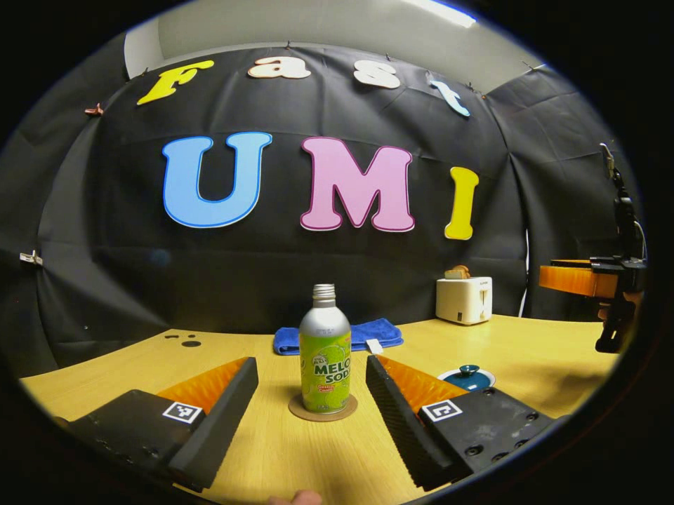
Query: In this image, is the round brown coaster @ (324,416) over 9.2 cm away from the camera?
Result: yep
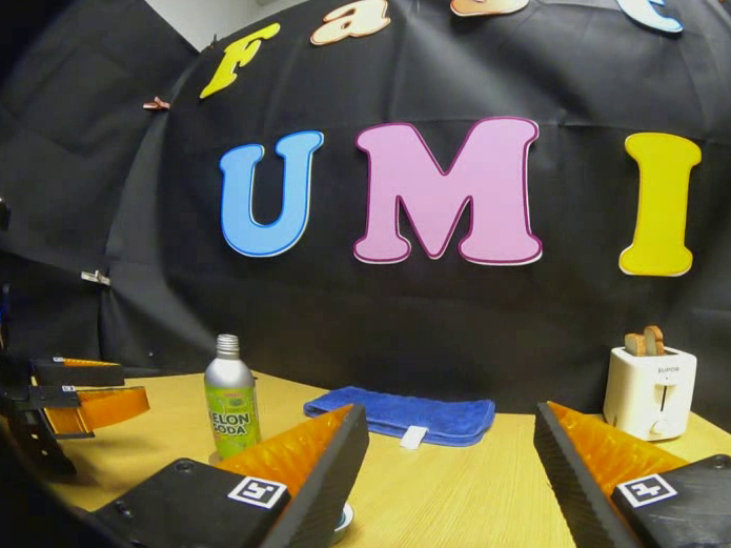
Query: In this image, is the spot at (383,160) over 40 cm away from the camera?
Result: yep
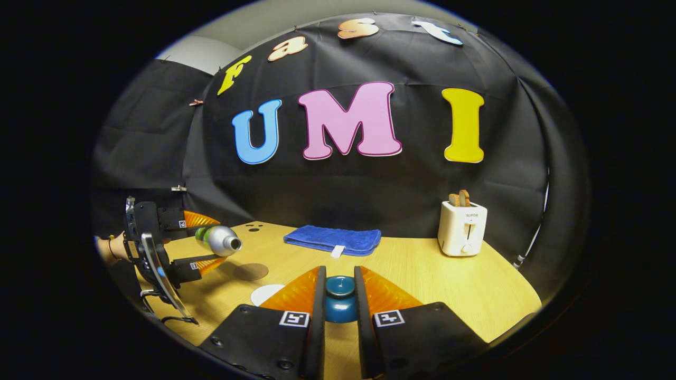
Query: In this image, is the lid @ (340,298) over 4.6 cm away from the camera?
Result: yep
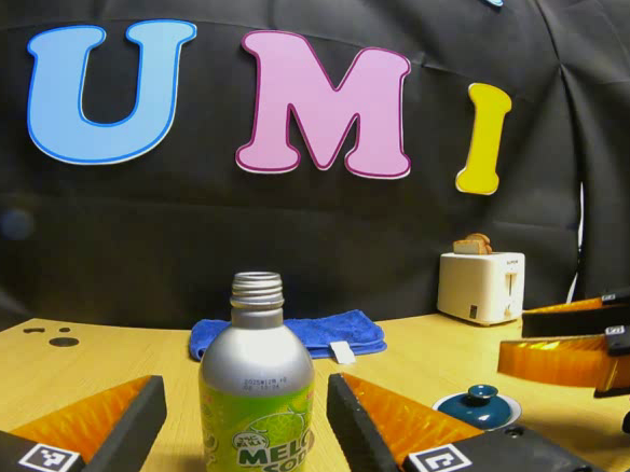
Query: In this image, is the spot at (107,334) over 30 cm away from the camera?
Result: yep
